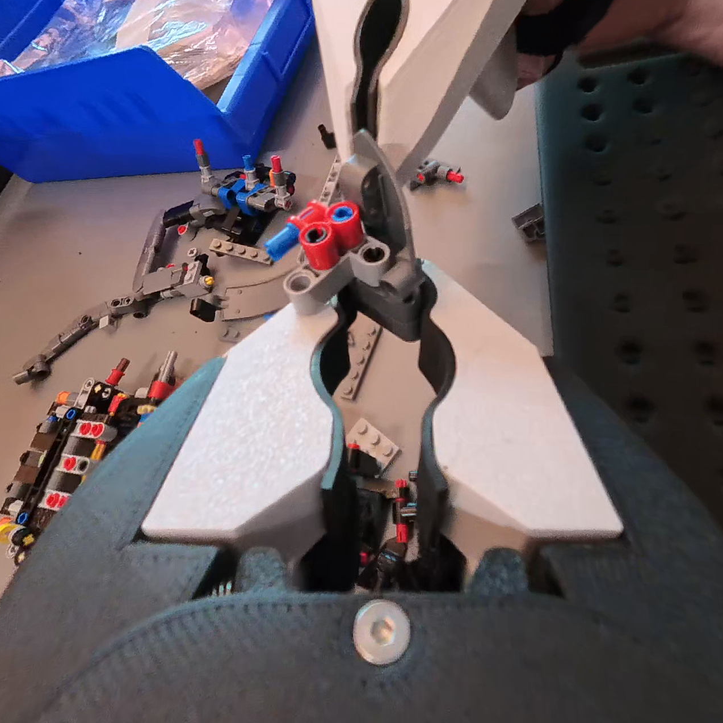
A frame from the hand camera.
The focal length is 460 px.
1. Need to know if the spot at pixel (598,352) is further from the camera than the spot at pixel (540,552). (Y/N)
Y
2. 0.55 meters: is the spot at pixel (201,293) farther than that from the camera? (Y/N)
N
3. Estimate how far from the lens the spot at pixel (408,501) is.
0.193 meters
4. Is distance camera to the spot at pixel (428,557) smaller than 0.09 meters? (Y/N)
N
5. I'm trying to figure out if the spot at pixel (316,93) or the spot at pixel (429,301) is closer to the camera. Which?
the spot at pixel (429,301)
